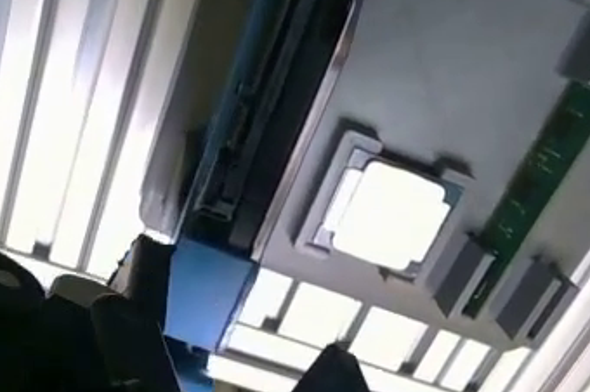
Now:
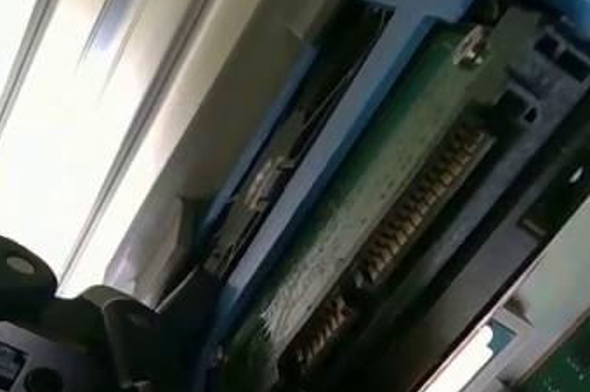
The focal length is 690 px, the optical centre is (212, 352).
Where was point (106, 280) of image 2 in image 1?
[141, 208]
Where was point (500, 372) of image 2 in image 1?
[460, 222]
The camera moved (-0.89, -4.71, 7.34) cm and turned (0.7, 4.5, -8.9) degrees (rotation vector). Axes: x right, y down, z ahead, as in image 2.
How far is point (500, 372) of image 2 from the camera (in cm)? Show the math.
In image 1: (460, 222)
Lens distortion: small
Without the rotation = (460, 222) rotated by (-0.7, -4.5, 8.9) degrees = (416, 269)
Disparity in y = 269 - 372 = -103 px
Pixels from centre = 269 - 352 = -83 px
Depth = (focal length * move down - pixels from centre * move ahead) / disparity = (690 * (-4.71) - (-83) * 7.34) / (-103) = (-3249.9 - (-609.22)) / (-103) = -2640.68 / (-103) = 25.6 cm
